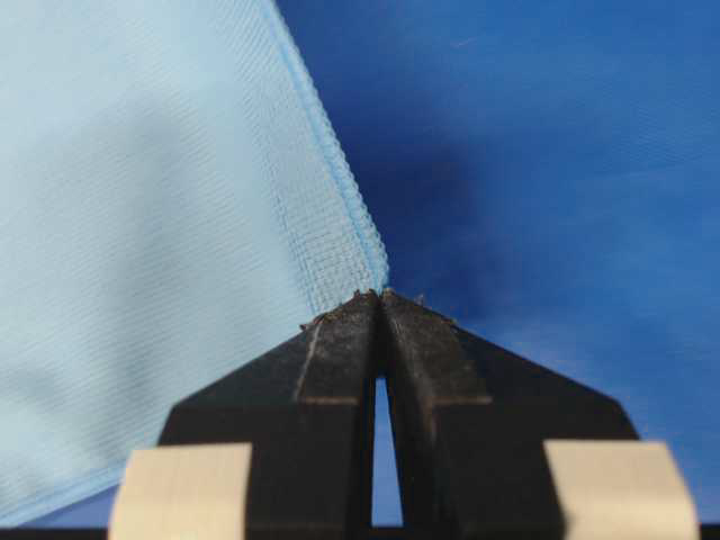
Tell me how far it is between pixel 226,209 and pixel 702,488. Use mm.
155 mm.
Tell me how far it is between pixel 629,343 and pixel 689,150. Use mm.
62 mm.
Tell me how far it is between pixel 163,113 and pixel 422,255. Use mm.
83 mm.
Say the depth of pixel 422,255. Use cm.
21.3 cm.
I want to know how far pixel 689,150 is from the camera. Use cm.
22.0 cm.
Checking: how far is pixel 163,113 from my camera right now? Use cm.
20.0 cm.
